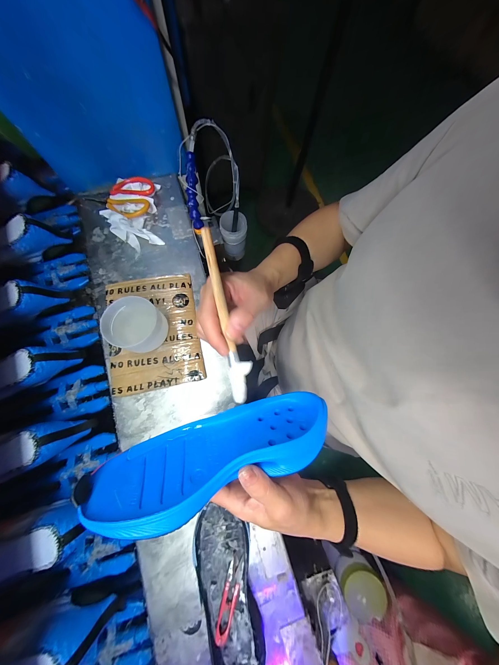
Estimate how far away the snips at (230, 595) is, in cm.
32.9
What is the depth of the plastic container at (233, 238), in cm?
61.4
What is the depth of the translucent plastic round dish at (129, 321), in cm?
39.5
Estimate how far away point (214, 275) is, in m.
0.216
